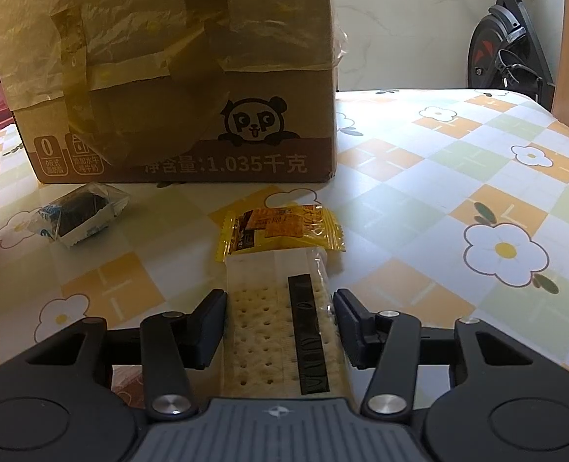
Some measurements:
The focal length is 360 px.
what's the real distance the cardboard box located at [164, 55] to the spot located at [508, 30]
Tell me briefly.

I'd say 118.6 cm.

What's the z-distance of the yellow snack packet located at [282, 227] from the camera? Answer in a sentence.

The yellow snack packet located at [282, 227] sits about 20.1 cm away.

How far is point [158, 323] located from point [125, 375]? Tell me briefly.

They're about 7.2 cm apart.

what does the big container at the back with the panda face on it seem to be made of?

brown cardboard

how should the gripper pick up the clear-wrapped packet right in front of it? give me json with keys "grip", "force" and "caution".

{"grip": "close the fingers on its left and right sides", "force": "gentle", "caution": "don't squeeze hard, the contents may get crushed"}

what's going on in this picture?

a black gripper is reaching toward a clear-wrapped packet on a table with a flowery checkered cover, with a couple of smaller packets nearby and a box behind them.

